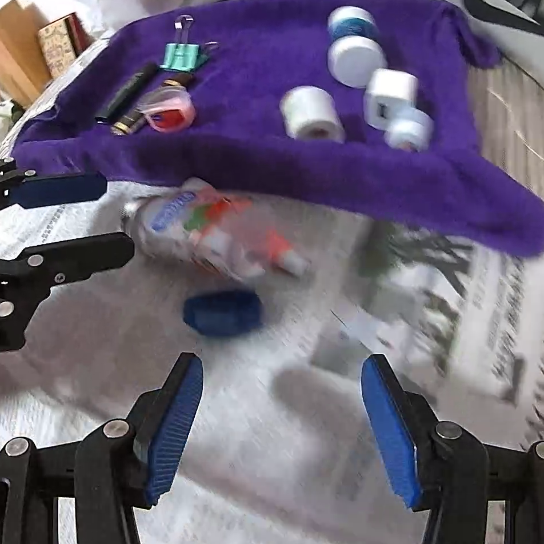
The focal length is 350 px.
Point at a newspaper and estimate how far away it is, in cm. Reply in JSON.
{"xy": [279, 521], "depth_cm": 10.9}
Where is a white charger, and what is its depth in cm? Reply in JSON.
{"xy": [390, 90], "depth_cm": 17.3}
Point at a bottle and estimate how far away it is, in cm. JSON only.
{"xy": [228, 235], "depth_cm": 14.4}
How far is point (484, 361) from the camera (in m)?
0.13
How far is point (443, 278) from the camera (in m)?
0.15
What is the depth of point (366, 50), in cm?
18.7
